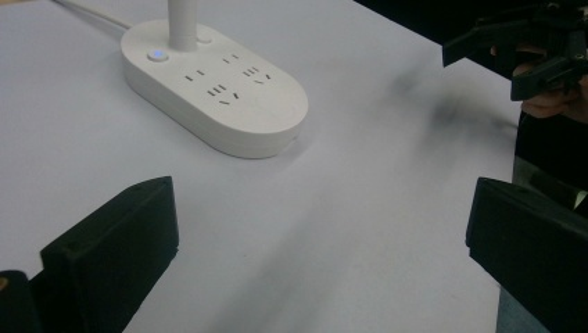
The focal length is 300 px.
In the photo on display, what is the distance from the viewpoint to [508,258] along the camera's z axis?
7.5 centimetres

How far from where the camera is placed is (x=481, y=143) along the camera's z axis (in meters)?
0.353

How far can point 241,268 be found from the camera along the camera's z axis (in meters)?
0.188

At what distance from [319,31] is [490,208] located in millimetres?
405

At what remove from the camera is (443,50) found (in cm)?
31.7

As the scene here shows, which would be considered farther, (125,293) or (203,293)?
(203,293)

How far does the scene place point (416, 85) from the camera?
0.401 meters

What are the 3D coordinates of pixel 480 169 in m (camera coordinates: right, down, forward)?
(0.199, 0.003, 0.319)

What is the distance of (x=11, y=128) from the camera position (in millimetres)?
208

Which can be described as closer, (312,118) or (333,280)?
(333,280)

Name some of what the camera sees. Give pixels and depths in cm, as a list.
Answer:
- small blue light [158, 53]: 24.9 cm

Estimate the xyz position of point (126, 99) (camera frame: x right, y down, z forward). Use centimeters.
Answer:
(-14.1, -5.7, 25.2)

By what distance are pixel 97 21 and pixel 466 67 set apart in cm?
51.4

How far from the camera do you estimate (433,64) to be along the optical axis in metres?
0.457

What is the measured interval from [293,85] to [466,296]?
218 mm

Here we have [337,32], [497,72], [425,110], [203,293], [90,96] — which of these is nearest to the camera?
[203,293]

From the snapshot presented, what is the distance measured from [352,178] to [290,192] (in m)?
0.061

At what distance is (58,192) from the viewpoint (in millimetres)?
188
